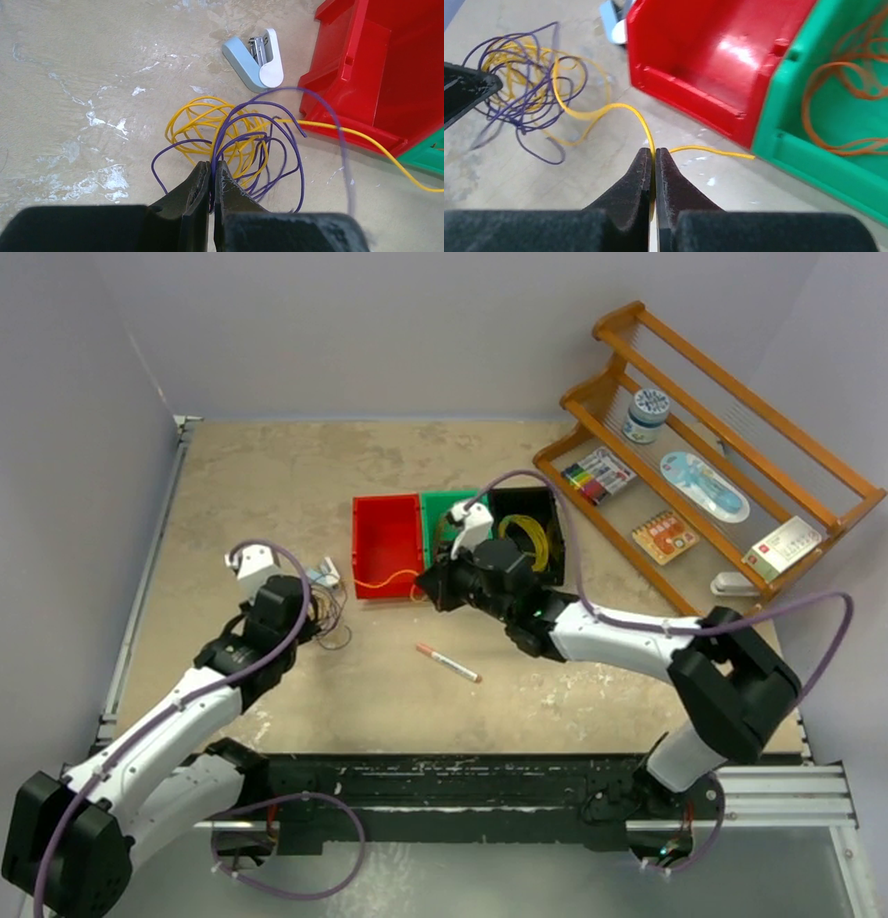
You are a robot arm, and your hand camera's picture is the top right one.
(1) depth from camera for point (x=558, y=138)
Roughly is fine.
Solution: 34 centimetres.
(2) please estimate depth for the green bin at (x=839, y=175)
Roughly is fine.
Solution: 19 centimetres.
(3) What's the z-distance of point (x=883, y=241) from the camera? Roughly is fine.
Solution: 21 centimetres.
